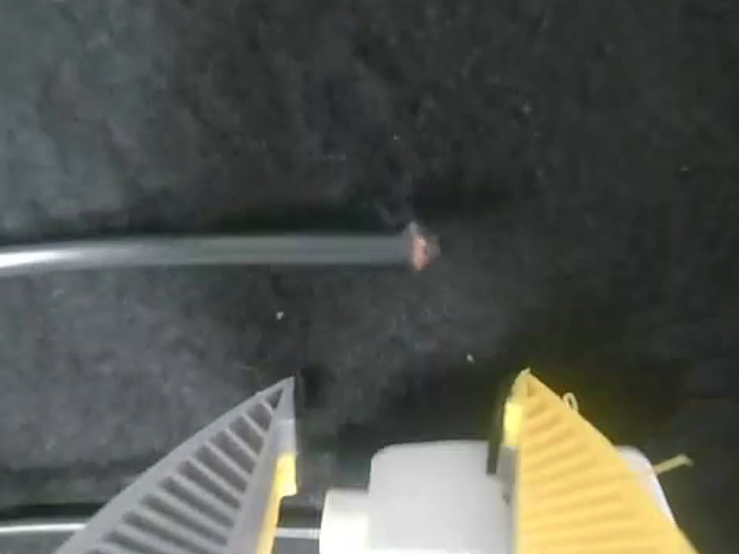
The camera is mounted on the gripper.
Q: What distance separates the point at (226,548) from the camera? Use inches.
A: 3.5 inches
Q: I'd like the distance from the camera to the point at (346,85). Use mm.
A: 104 millimetres
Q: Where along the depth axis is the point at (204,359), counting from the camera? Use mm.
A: 121 millimetres
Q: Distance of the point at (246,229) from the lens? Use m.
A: 0.113 metres
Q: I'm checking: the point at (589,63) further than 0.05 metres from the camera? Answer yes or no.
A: yes
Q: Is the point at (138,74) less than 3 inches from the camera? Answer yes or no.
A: no
